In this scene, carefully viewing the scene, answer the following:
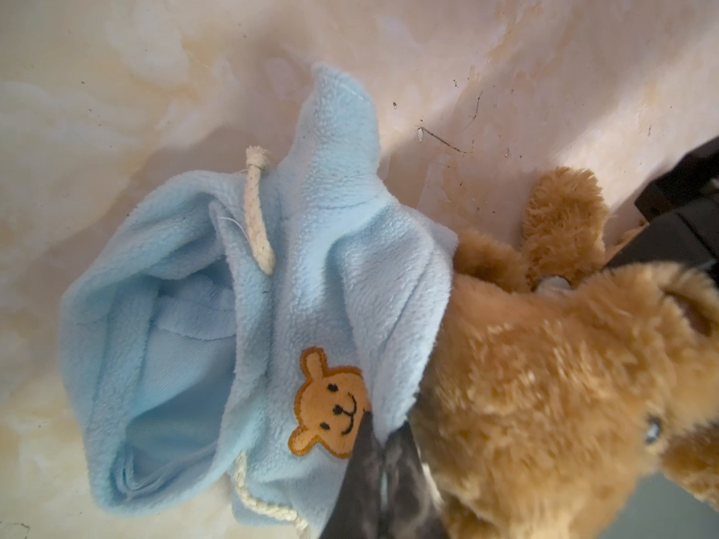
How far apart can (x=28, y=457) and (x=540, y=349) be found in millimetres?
213

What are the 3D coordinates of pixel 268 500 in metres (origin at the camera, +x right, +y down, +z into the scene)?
(-0.037, 0.090, 0.133)

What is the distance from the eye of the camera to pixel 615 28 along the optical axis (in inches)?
7.78

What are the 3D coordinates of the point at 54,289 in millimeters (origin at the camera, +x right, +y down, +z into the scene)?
(-126, 7, 135)

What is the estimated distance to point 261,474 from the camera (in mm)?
123

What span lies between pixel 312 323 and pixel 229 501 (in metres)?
0.14

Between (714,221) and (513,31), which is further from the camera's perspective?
(513,31)

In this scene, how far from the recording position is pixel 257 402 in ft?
0.37

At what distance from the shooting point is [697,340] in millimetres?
80

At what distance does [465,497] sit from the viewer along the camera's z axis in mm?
93

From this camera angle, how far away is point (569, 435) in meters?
0.08

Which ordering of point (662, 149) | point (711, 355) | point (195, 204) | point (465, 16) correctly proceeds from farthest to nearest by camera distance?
point (662, 149) → point (465, 16) → point (195, 204) → point (711, 355)

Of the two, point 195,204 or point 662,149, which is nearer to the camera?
point 195,204

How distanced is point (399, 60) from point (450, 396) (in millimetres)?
156

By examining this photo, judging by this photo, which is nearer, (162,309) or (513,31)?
(162,309)

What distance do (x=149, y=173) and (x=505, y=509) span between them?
176 millimetres

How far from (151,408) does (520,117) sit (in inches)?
9.73

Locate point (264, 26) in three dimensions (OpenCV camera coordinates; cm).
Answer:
(-4.3, -10.4, 13.7)

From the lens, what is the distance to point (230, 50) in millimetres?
135

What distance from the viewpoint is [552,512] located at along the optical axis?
0.09 meters

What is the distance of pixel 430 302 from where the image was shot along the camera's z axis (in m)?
0.09

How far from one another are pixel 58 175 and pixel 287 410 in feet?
0.41

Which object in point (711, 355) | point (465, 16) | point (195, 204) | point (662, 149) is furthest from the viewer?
point (662, 149)
